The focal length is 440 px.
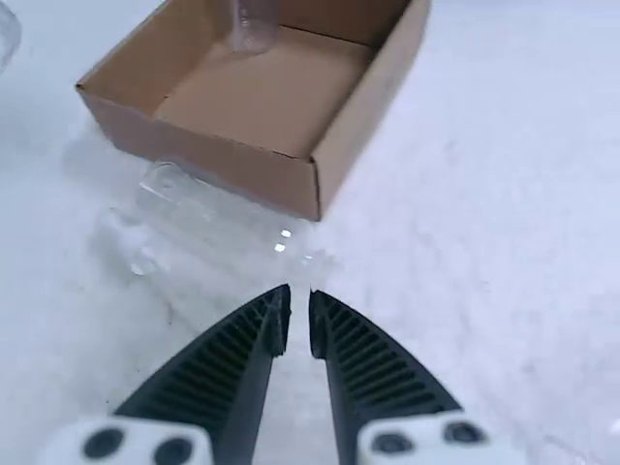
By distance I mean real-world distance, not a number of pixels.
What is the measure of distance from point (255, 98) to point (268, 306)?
8.14 inches

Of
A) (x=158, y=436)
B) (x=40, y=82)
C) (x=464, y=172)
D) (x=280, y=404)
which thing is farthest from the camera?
(x=40, y=82)

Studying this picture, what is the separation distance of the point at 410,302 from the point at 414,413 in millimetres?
136

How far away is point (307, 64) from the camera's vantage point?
0.307 m

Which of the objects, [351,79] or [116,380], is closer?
[116,380]

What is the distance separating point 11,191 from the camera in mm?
277

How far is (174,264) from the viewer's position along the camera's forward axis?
239 mm

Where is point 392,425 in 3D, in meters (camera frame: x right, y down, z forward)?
(0.013, 0.034, 0.077)

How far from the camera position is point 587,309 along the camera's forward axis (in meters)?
0.207

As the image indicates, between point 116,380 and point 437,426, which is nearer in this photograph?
point 437,426

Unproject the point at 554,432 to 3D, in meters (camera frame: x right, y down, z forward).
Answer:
(0.098, 0.083, 0.182)

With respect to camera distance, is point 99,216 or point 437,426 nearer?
point 437,426

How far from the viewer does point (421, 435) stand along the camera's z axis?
0.248 feet

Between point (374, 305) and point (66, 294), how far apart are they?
0.164m

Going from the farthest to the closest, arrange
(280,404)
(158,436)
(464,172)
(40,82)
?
(40,82), (464,172), (280,404), (158,436)

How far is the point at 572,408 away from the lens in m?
0.186

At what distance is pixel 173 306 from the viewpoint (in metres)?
0.226

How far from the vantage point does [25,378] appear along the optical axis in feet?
0.698

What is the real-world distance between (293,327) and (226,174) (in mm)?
95

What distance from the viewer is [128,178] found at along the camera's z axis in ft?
0.900

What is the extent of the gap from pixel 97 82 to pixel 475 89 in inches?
9.07

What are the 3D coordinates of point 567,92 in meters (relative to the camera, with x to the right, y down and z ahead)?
(0.155, -0.088, 0.276)

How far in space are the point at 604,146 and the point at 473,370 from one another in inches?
6.18
